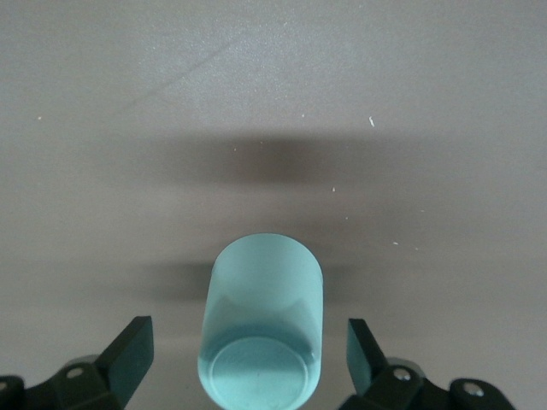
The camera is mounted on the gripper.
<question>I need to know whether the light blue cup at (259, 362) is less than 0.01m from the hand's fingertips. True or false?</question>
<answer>false</answer>
